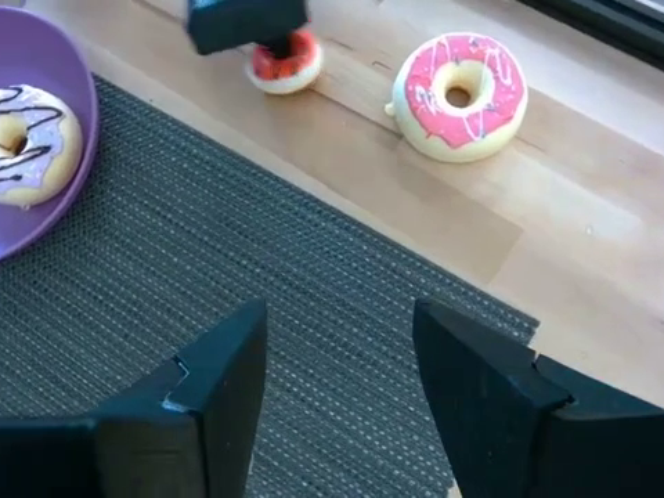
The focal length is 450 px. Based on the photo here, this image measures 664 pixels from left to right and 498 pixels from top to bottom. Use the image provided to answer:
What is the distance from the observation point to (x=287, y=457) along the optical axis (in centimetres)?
27.4

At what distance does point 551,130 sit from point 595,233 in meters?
0.072

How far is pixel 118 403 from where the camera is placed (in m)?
0.059

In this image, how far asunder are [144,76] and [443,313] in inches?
12.47

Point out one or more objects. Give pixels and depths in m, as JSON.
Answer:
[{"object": "pink donut", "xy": [461, 90], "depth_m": 0.301}]

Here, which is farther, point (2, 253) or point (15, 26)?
point (15, 26)

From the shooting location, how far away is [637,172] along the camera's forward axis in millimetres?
296

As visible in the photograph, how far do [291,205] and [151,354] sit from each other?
13.5 centimetres

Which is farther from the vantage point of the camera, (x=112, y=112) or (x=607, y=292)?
(x=112, y=112)

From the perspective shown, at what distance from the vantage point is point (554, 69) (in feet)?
1.023

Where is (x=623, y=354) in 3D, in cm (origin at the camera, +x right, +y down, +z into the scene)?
(17.3, 6.3, 27.6)

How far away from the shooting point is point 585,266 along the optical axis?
28.7cm

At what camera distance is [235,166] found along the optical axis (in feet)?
1.018

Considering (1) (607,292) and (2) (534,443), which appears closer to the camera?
(2) (534,443)

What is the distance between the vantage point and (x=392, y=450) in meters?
0.272

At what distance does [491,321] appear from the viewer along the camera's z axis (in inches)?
11.15

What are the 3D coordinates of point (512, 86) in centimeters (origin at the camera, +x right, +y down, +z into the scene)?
(10.9, -9.9, 27.9)

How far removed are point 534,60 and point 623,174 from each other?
9.6 centimetres
